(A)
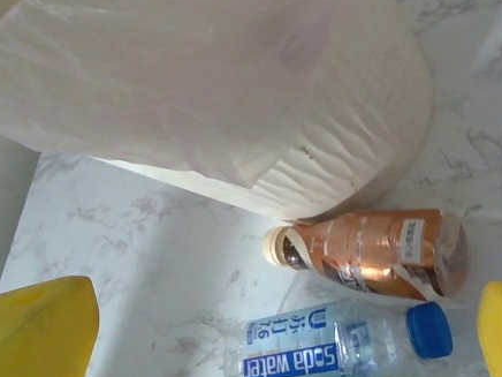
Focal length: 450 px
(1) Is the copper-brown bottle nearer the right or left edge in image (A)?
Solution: Right
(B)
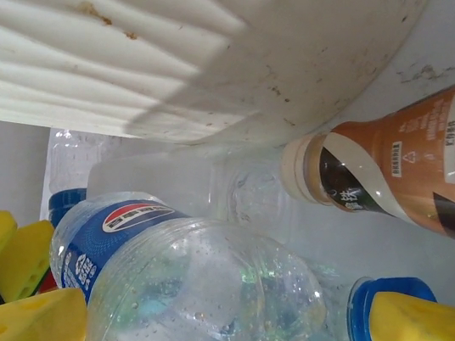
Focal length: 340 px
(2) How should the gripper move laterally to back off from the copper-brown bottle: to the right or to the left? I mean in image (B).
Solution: Left
